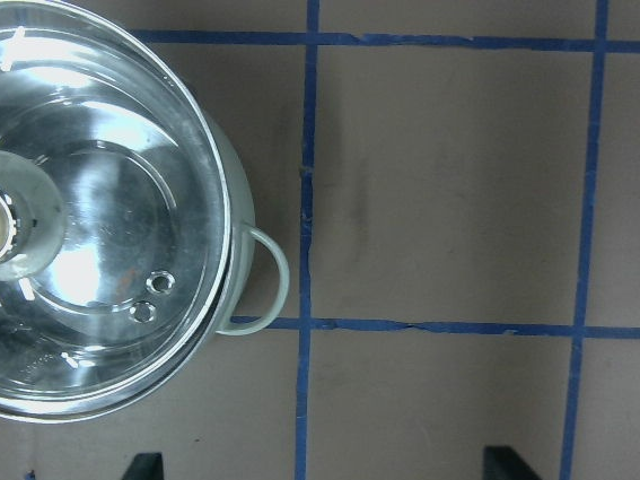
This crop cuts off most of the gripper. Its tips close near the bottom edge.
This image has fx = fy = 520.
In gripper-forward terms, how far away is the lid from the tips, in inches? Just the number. 4.8
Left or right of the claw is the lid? left
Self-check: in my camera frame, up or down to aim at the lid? up
